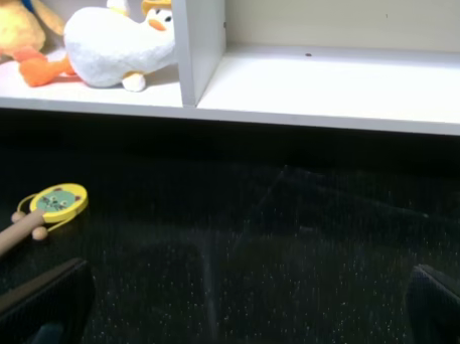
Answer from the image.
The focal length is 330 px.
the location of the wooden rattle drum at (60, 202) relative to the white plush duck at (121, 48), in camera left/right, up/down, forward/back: 6.3 centimeters to the left, 14.5 centimeters down and 1.1 centimeters forward
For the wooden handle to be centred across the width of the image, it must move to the right.
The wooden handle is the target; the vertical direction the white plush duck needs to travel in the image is down.
